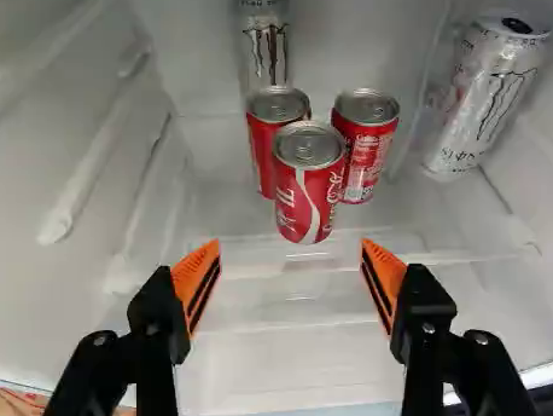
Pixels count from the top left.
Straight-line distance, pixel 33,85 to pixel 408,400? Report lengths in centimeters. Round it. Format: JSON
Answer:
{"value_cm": 27}
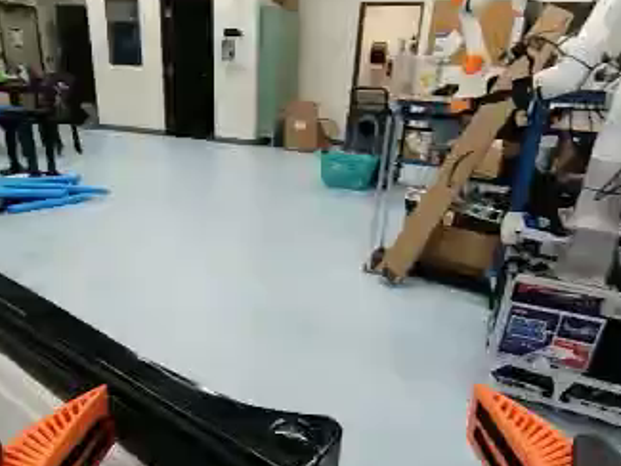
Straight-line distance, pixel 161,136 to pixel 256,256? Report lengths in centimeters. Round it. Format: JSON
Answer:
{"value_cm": 528}
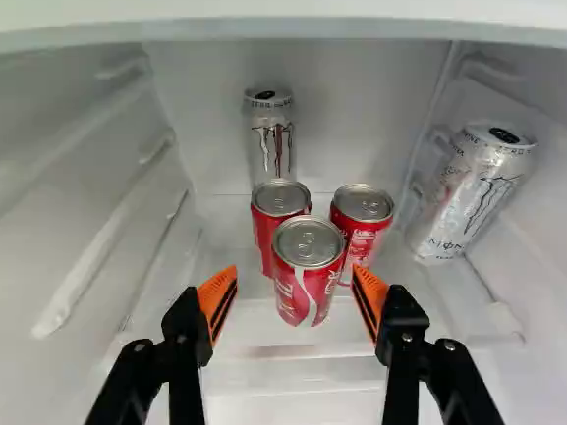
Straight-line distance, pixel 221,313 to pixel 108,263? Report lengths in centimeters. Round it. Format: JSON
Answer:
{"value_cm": 13}
